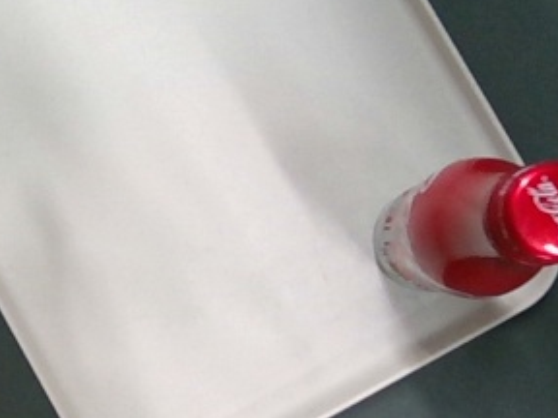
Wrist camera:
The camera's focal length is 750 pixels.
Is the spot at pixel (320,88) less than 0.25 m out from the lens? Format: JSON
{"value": false}
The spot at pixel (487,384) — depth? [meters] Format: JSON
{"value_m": 0.393}
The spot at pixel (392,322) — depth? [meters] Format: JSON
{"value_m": 0.394}
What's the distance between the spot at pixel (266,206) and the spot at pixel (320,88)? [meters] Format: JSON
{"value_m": 0.068}
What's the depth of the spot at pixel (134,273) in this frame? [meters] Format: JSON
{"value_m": 0.393}
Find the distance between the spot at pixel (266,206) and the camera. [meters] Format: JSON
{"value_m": 0.398}
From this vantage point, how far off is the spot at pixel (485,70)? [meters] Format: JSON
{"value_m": 0.406}
